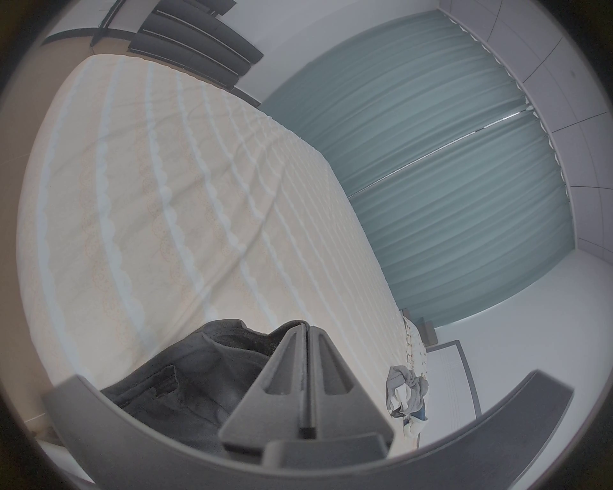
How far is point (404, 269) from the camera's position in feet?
4.855

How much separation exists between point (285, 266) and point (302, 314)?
3.78 inches

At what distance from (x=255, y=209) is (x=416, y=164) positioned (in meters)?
1.561

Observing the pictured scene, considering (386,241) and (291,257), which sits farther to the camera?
(386,241)

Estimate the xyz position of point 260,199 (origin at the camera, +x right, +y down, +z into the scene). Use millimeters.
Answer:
(-93, -92, 326)

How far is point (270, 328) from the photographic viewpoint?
0.741ft

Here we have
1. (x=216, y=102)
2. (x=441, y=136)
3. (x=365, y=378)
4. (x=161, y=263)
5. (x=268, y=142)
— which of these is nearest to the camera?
(x=161, y=263)

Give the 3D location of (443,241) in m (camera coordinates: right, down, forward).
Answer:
(1.269, -0.038, 1.256)

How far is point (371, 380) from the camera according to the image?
399 mm

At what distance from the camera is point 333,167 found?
5.092 ft

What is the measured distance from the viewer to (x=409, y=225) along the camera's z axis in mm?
1377

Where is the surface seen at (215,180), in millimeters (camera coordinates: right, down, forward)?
(-152, -108, 247)

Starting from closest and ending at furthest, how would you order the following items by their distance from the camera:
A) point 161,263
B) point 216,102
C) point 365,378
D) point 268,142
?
point 161,263
point 216,102
point 365,378
point 268,142

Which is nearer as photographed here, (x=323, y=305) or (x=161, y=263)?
(x=161, y=263)

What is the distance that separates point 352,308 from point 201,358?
44.6 centimetres

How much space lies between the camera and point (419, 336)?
112.6 centimetres

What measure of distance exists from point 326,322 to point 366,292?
38.1cm

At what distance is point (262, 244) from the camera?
0.934 feet

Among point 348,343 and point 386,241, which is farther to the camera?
point 386,241

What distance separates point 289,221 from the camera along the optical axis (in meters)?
0.391

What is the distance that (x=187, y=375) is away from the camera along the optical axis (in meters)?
0.110

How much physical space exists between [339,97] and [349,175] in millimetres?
847

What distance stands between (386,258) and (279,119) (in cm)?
195.9
